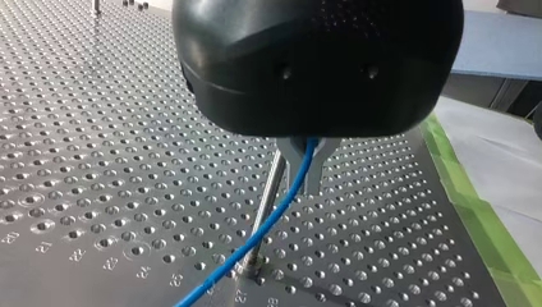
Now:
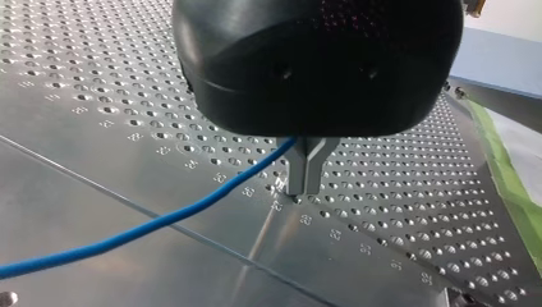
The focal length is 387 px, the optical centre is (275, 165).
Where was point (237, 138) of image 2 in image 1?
[187, 218]
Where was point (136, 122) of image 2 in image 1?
[75, 233]
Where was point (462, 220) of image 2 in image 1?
[420, 247]
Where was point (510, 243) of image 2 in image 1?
[468, 260]
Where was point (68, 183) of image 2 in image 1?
out of view
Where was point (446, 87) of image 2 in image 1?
hidden
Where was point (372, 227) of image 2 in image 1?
[338, 288]
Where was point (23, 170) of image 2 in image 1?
out of view
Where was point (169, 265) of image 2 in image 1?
out of view
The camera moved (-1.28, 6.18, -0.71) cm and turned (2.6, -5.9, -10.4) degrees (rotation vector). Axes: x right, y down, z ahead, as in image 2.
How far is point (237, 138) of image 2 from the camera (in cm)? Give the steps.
Same point in image 1: (187, 218)
Lens distortion: small
With the camera's turn undone = (187, 218) rotated by (-2.6, 5.9, 10.4) degrees = (218, 222)
Disparity in y = 222 - 138 = 84 px
Pixels from centre = 222 - 165 = 57 px
Depth = (focal length * move down - pixels from centre * move ahead) / disparity = (387 * 6.18 - 57 * (-0.71)) / 84 = (2391.66 - (-40.47)) / 84 = 2432.13 / 84 = 29.0 cm
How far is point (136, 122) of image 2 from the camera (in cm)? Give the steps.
Same point in image 1: (75, 233)
Lens distortion: small
With the camera's turn undone = (75, 233) rotated by (-2.6, 5.9, 10.4) degrees = (112, 215)
Disparity in y = 215 - 122 = 93 px
Pixels from centre = 215 - 165 = 50 px
Depth = (focal length * move down - pixels from centre * move ahead) / disparity = (387 * 6.18 - 50 * (-0.71)) / 93 = (2391.66 - (-35.5)) / 93 = 2427.16 / 93 = 26.1 cm
